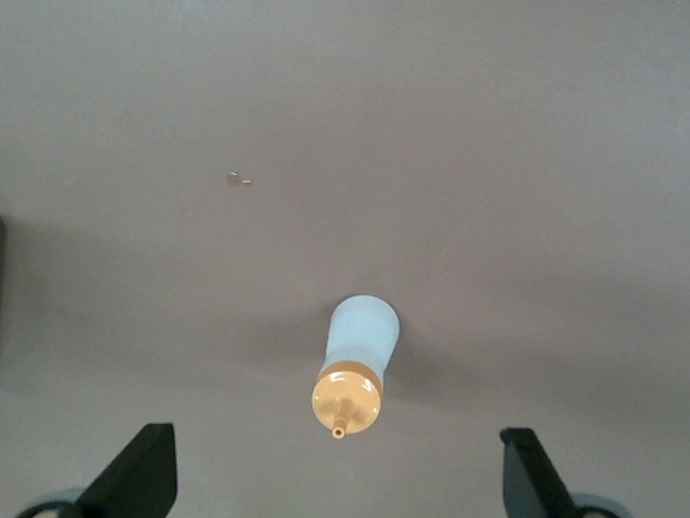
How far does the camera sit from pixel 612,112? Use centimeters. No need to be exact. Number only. 50
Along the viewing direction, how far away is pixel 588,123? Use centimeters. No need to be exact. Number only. 50
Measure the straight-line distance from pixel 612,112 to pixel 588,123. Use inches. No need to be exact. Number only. 1
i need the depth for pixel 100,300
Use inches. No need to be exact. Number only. 24
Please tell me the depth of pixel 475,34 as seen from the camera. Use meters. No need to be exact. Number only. 0.50
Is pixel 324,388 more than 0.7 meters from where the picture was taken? Nope
